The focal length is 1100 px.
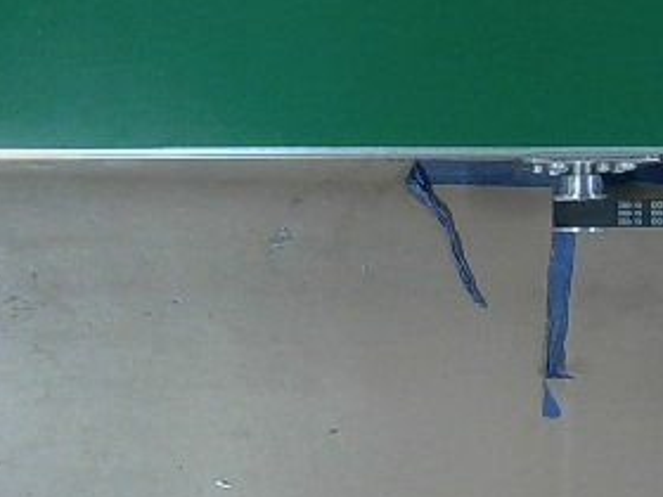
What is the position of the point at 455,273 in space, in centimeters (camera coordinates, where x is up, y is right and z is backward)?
(-1.0, 5.2, -45.8)

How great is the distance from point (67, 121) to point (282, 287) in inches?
4.49

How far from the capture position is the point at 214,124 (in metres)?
0.396

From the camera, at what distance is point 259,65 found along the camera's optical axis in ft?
1.297

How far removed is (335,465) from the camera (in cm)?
46.3

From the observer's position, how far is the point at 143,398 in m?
0.471

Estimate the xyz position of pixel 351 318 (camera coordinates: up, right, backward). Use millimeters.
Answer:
(-29, 8, -463)

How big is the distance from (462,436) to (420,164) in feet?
0.379

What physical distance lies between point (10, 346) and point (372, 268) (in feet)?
0.518

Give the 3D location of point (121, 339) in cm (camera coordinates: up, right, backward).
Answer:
(-3.9, -8.9, -47.2)

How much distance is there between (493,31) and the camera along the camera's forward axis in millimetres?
388

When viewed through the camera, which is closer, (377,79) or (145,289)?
(377,79)

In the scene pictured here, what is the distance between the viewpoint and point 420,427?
0.460 meters

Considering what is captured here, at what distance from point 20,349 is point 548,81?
248 millimetres

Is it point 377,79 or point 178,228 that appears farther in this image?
point 178,228

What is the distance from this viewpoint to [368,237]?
1.515ft

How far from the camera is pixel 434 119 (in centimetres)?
38.9

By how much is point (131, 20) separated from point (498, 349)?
7.60 inches

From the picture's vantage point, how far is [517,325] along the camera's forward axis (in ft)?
1.495

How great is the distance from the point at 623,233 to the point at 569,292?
0.033 metres

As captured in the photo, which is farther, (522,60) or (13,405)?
(13,405)
